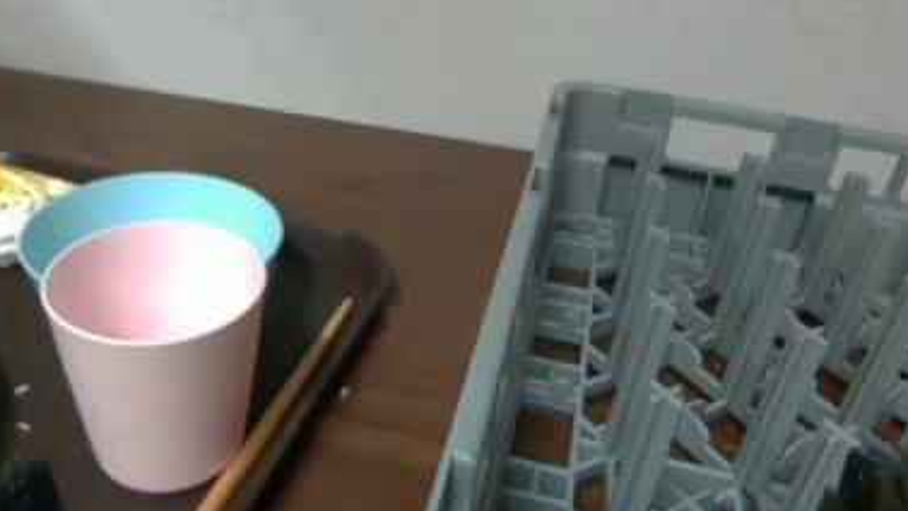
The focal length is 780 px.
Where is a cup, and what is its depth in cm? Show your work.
Location: (157, 285)
Endpoints: (154, 222), (154, 490)
Size in pixels = 490 - 222 = 268 px
Actual size: about 9.9 cm
Distance from the camera = focal length * actual size / size in pixels = 780 * 9.9 / 268 = 28.8 cm
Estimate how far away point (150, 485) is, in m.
0.29
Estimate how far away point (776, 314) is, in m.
0.33
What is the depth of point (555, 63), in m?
0.58
